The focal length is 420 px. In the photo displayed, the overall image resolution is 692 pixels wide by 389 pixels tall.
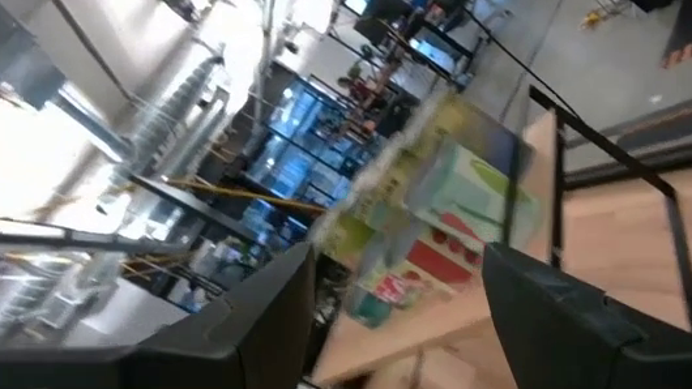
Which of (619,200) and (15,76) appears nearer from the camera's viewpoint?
(619,200)

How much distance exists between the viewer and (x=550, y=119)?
1.219 ft

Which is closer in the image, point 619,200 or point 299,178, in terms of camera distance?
point 619,200

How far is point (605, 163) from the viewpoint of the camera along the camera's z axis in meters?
0.479

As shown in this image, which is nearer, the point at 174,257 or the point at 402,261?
the point at 402,261

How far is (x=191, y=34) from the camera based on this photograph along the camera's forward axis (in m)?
4.323

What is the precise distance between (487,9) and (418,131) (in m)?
5.467

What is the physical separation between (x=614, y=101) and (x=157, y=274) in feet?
13.998

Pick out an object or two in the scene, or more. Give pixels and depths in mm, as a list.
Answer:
- table (394, 326): 424 mm

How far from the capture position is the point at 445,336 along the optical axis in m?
0.332

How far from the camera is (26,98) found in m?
2.447

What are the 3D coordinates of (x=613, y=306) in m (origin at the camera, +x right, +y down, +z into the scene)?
(0.044, 0.019, 0.068)

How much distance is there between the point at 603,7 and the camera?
2.994 m

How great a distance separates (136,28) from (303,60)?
68.60 inches

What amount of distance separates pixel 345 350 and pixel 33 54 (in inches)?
107.59

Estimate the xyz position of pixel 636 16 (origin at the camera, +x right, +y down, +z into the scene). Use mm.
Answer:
(1802, -1104, 2491)

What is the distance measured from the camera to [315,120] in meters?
4.881

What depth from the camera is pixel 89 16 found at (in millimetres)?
3101
